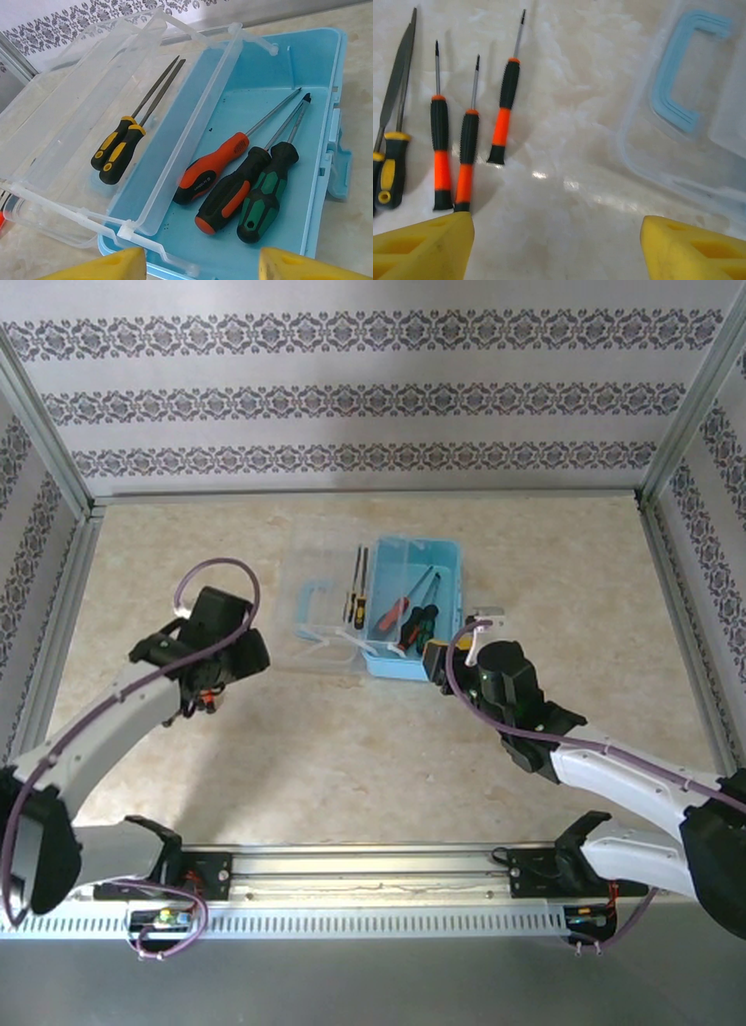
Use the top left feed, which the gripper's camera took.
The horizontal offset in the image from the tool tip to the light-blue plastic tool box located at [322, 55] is 12.9 cm right.
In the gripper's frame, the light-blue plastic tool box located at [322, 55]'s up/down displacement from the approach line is 5.0 cm up.
